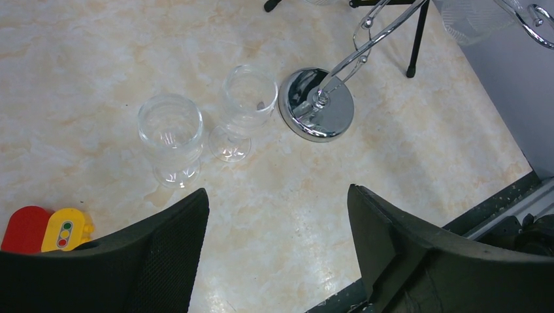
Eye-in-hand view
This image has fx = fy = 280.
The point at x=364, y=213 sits 11.9 centimetres from the camera.
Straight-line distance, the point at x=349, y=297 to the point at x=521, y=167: 53.6 centimetres.
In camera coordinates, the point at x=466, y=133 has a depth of 63.3 centimetres.
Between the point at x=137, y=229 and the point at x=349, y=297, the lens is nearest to the point at x=137, y=229.
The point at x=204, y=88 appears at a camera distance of 48.0 centimetres.
